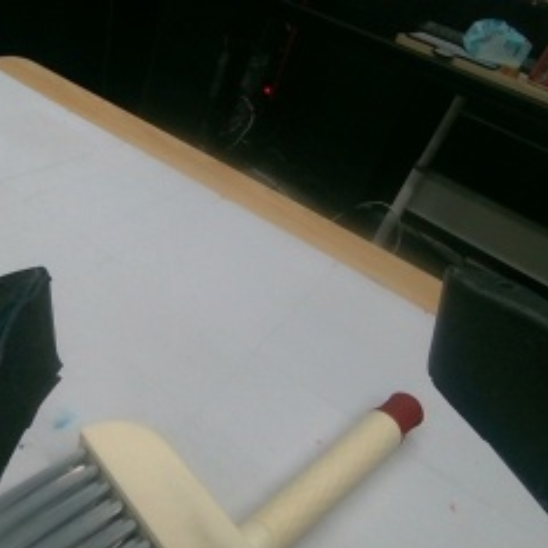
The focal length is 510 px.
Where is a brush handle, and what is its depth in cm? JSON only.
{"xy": [300, 502], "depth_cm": 23.1}
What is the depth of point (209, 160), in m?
0.568
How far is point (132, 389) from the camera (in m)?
0.275
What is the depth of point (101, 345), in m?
0.294
